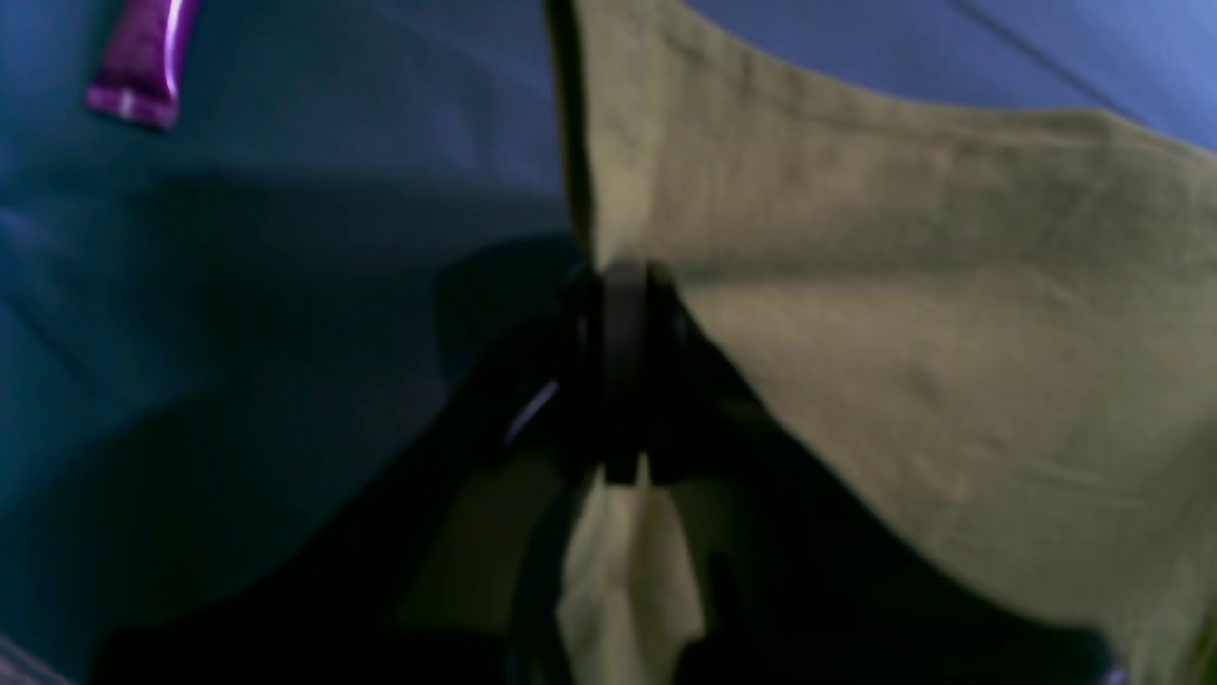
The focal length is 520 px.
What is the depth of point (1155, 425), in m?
0.18
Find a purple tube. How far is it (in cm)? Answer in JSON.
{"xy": [143, 56], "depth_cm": 13.7}
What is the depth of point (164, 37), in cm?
13.8
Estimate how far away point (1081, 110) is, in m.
0.18
